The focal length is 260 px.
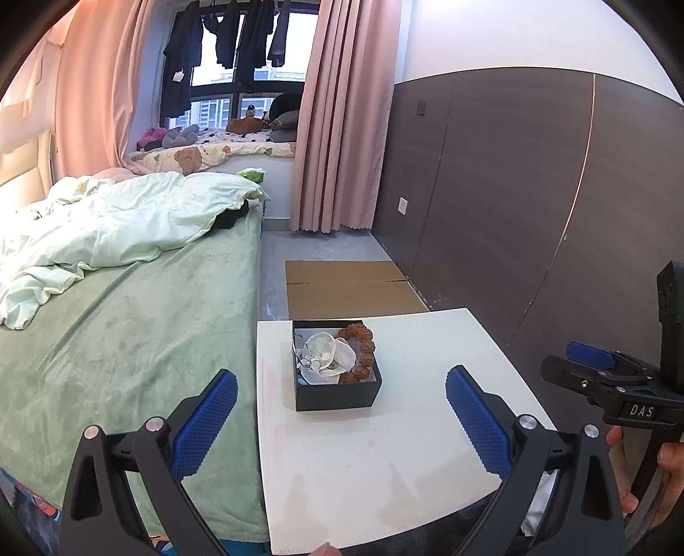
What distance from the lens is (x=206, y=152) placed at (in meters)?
1.419

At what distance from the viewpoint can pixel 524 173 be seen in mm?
661

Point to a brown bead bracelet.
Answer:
(362,351)

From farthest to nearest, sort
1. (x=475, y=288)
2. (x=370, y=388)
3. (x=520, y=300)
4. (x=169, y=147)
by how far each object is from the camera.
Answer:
(x=169, y=147) > (x=475, y=288) > (x=520, y=300) > (x=370, y=388)

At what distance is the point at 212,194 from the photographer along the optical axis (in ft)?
2.451

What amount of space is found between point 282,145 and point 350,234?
0.849 m

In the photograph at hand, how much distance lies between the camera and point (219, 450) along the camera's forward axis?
0.251m

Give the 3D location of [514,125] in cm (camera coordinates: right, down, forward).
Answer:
(61.8, -59.9, 64.5)

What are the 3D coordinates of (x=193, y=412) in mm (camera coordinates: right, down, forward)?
(-52, 42, 74)

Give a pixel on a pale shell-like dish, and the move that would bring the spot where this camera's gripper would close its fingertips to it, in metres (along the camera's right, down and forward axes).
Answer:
(329, 359), offset (-0.017, 0.058, 0.226)

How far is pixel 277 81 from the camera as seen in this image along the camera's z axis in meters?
1.897

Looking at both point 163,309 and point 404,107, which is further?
point 404,107

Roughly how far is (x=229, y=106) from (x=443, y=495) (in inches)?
118.15

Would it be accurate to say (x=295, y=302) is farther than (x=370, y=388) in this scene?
Yes

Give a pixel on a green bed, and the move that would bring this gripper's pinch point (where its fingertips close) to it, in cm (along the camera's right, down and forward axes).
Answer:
(120, 325), offset (-42.5, 2.8, 23.5)

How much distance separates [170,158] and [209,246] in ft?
4.372

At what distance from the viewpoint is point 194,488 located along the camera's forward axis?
199mm

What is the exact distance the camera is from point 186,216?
662mm

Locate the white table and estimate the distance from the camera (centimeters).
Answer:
(385, 471), 26.0 centimeters

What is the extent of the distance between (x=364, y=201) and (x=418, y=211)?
1.824ft

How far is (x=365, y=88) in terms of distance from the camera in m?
1.322
